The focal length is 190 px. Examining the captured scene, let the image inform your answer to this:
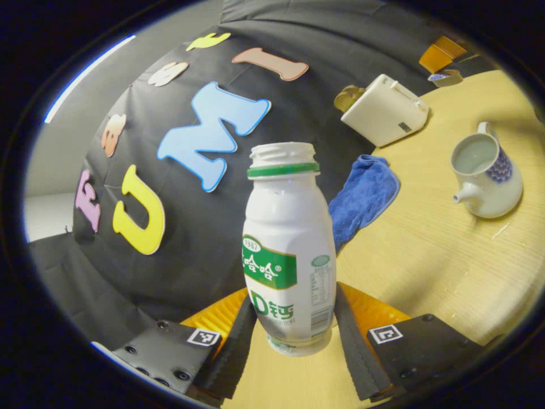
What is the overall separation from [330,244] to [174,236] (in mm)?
674

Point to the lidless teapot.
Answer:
[486,176]

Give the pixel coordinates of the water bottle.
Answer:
(289, 250)

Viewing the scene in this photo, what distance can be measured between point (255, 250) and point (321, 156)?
19.68 inches

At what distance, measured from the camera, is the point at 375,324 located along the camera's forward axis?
0.07m

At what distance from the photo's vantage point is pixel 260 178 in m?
0.09

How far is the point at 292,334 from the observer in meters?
0.09

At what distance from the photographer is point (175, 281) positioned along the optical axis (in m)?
0.65

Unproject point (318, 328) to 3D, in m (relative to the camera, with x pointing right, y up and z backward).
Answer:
(0.030, -0.100, -0.098)

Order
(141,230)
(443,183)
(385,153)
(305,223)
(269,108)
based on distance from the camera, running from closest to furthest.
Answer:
(305,223)
(443,183)
(385,153)
(269,108)
(141,230)

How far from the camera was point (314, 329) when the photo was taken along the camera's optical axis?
3.81 inches

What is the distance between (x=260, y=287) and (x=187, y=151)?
0.60 metres

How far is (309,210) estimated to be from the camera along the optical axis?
3.34 inches

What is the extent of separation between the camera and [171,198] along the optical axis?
0.59m

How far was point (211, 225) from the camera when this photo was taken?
59.2 cm

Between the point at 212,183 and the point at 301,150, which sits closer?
the point at 301,150

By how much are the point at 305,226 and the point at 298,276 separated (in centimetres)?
3.0

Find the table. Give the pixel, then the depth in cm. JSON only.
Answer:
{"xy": [437, 255], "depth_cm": 13.2}

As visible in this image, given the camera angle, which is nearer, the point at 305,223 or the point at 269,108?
the point at 305,223

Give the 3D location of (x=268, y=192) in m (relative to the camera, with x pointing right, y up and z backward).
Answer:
(-0.002, 0.006, -0.088)
